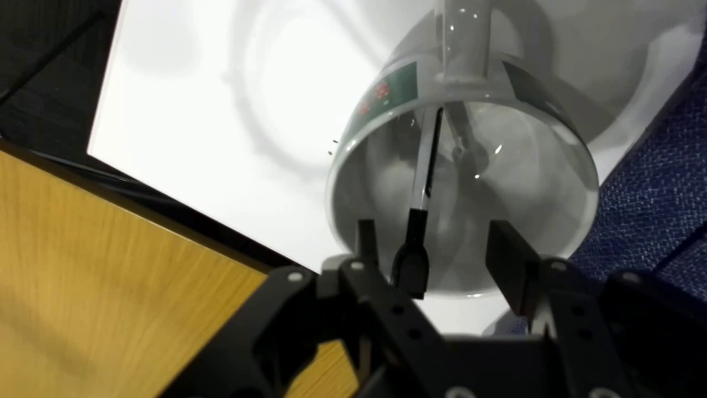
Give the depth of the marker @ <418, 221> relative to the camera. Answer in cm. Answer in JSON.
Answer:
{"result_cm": 19.9}
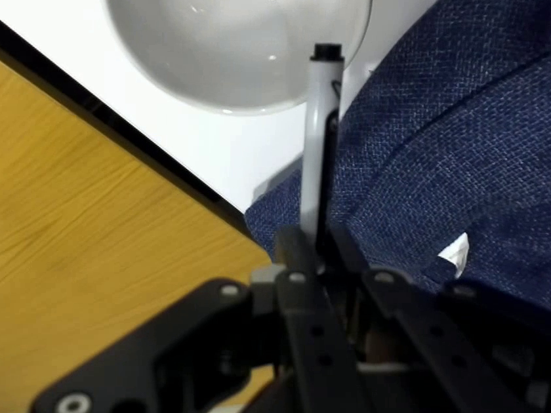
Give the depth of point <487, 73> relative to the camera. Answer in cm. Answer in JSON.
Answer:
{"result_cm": 29.1}
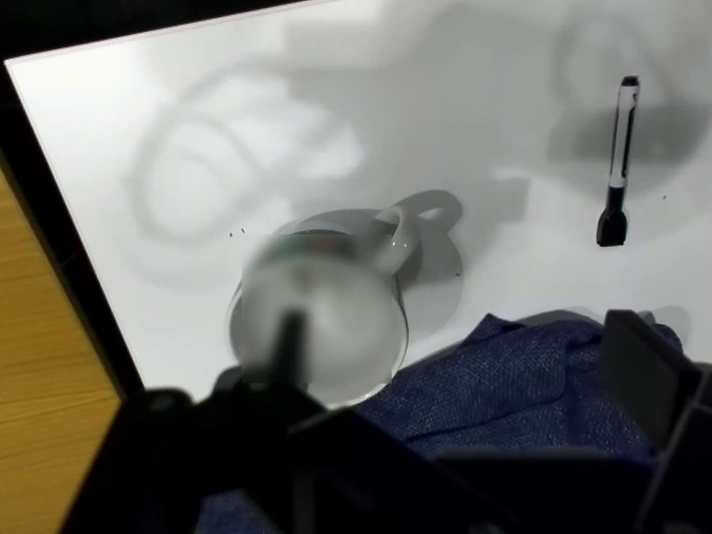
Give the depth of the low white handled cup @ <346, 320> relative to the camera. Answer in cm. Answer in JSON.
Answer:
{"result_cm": 36.4}
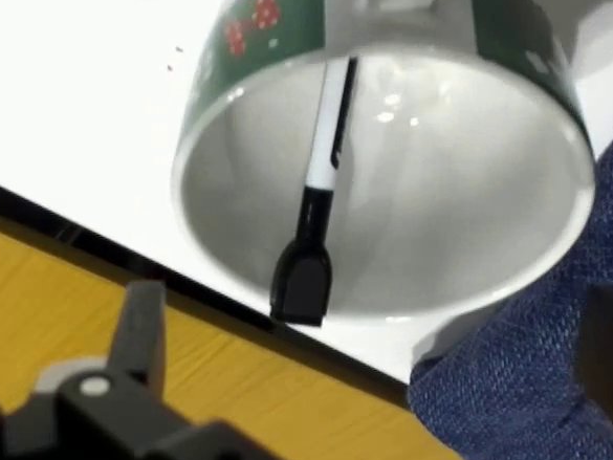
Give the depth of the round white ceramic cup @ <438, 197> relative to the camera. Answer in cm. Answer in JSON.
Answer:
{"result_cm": 29.3}
